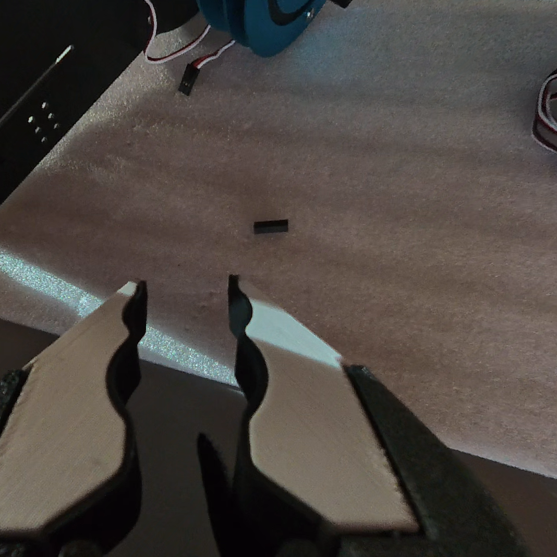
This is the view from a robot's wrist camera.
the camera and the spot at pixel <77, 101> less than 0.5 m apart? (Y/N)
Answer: Y
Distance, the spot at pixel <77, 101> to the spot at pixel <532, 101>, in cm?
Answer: about 22.5 cm
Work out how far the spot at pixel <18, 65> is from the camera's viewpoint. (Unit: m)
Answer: about 0.178 m
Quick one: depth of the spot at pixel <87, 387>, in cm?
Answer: about 8.0 cm
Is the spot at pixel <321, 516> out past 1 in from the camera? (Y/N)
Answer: Y
